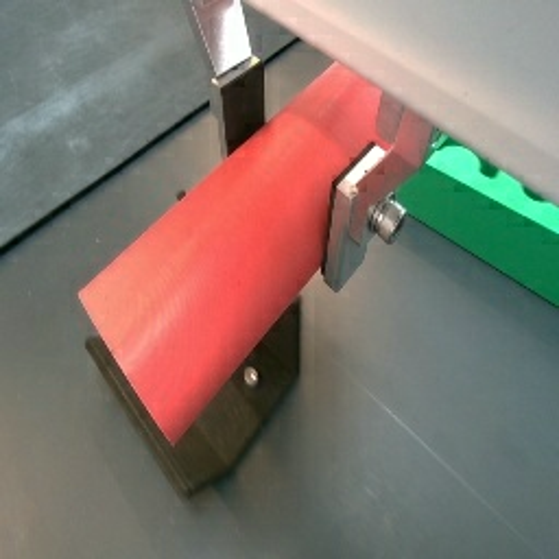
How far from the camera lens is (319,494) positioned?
0.737ft

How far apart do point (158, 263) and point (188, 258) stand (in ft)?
0.034

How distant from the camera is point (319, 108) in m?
0.145

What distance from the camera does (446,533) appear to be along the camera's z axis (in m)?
0.210

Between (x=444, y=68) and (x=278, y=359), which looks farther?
(x=278, y=359)

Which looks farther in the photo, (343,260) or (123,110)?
(123,110)

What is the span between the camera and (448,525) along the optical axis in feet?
0.696

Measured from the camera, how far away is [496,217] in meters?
0.282

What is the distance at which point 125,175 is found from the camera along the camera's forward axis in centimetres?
39.8

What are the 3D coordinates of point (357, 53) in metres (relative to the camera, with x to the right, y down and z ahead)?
(0.019, -0.038, 0.076)

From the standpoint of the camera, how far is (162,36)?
430 mm

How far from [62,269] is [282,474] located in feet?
0.855

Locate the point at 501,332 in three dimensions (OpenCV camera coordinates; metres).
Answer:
(0.185, 0.033, 0.274)

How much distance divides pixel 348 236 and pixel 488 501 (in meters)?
0.186

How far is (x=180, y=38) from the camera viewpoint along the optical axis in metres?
0.440

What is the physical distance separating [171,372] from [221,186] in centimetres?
5.5

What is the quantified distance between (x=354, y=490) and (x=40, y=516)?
212 mm

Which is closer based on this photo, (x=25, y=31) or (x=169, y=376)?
(x=169, y=376)

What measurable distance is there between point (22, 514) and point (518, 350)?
373 mm

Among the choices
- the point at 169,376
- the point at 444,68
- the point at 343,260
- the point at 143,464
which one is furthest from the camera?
the point at 143,464

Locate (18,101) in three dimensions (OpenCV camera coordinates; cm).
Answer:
(-26.9, -14.1, 35.6)

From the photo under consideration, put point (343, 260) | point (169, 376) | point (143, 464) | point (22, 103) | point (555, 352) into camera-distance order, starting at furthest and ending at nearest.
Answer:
point (22, 103), point (555, 352), point (143, 464), point (343, 260), point (169, 376)

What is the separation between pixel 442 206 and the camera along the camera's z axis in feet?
1.024
